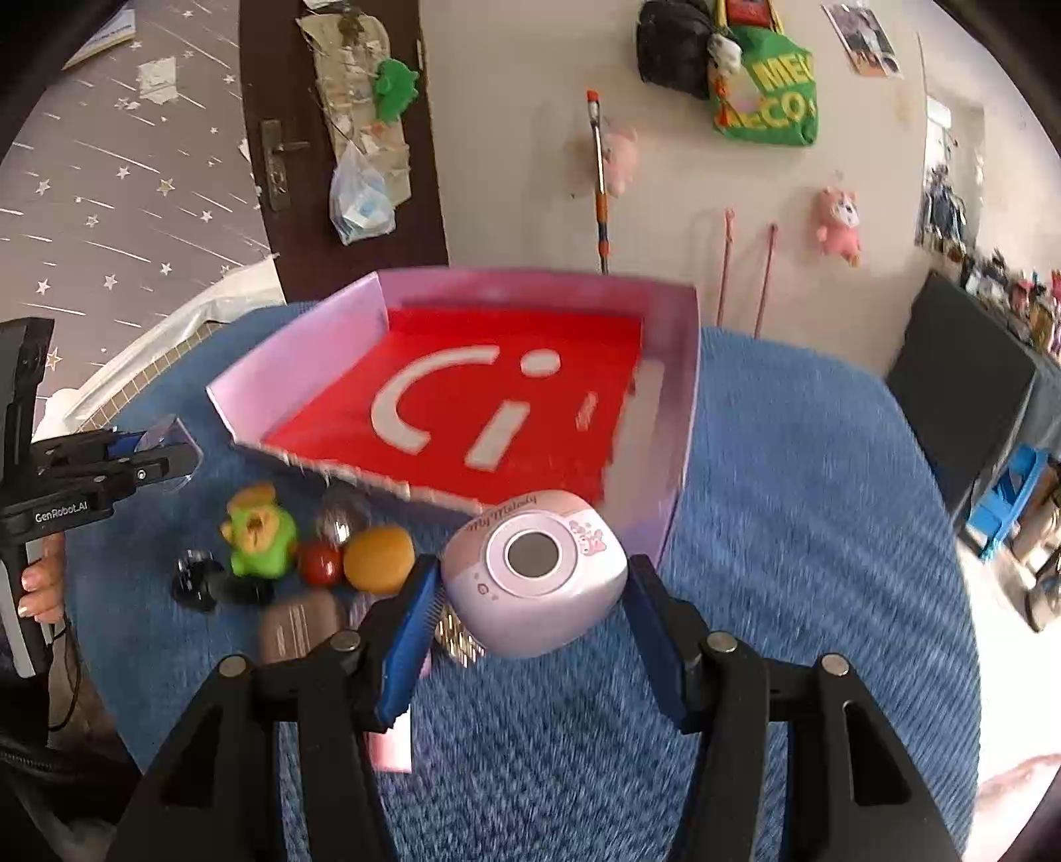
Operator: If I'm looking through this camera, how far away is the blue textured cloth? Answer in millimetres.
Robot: 181 mm
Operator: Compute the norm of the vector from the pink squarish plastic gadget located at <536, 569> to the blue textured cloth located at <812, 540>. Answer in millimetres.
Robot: 173 mm
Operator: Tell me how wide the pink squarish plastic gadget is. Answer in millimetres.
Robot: 47 mm
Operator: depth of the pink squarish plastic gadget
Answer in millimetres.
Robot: 101 mm
